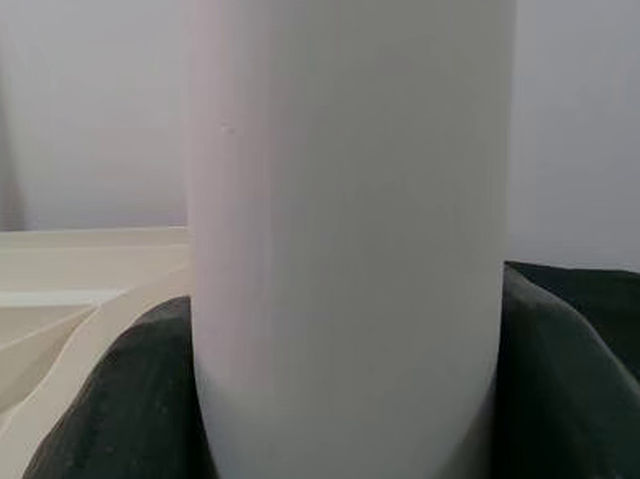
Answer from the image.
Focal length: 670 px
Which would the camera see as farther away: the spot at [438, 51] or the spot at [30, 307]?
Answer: the spot at [30, 307]
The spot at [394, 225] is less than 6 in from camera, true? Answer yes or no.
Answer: yes
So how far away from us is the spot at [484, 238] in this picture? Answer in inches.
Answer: 2.6 in
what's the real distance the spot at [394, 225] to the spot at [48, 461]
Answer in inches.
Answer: 1.5 in
